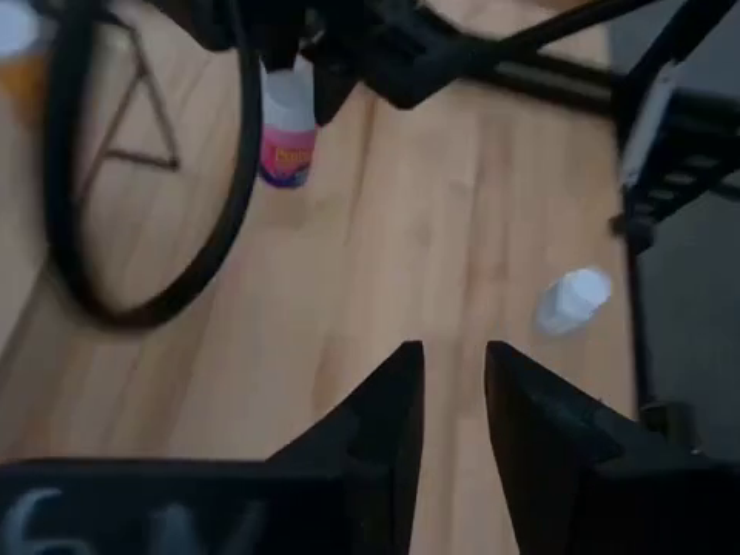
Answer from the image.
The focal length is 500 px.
Query: How far should the jaws open to grab the white bottle at (575, 295)?
Result: It's about 1.9 inches across.
Query: I want to know how far the white bottle at (575, 295) is from the camera.
Result: The white bottle at (575, 295) sits about 18.8 inches away.
